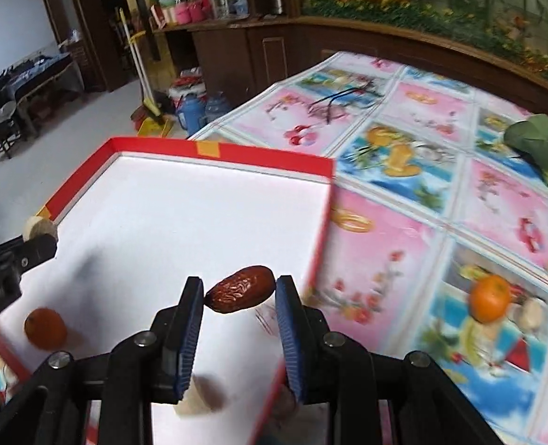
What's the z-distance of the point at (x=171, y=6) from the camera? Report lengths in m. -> 1.304 m
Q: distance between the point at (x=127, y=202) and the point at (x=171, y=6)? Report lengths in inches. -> 67.8 in
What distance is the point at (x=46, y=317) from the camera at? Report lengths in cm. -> 14.5 cm
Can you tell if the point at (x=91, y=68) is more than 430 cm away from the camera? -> Nope
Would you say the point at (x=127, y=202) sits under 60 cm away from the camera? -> Yep
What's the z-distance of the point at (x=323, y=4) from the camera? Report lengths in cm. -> 103.7 cm
